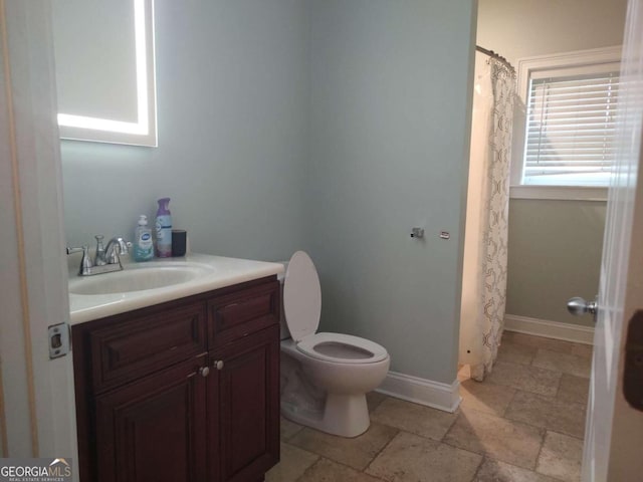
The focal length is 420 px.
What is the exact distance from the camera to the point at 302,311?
7.47 ft

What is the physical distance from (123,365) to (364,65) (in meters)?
2.07

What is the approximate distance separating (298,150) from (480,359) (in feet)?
5.78

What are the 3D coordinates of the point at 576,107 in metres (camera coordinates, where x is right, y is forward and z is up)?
(2.00, 3.33, 1.04)

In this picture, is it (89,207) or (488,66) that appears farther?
(488,66)

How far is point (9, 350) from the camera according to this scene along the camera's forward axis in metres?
0.59

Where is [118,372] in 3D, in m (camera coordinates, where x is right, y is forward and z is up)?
(-0.55, 1.14, -0.35)

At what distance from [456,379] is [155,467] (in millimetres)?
1762

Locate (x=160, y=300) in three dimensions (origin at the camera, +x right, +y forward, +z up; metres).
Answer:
(-0.46, 1.22, -0.17)

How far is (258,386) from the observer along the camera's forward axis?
1.63 m

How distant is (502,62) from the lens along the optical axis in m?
2.73

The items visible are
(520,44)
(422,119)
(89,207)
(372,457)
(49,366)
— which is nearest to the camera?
(49,366)

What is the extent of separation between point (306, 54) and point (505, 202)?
1675 mm

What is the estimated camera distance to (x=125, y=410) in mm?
1160

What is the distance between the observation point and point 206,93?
1.96 m

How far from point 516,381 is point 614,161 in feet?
7.53

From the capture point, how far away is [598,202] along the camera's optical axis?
10.7ft

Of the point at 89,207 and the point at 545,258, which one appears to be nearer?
the point at 89,207

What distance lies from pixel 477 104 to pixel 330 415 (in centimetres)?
208

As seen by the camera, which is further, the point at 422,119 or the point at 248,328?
the point at 422,119

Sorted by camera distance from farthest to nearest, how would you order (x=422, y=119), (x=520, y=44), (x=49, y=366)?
(x=520, y=44) → (x=422, y=119) → (x=49, y=366)

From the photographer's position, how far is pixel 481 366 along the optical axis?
2.72 metres

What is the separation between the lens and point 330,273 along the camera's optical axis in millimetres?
2748
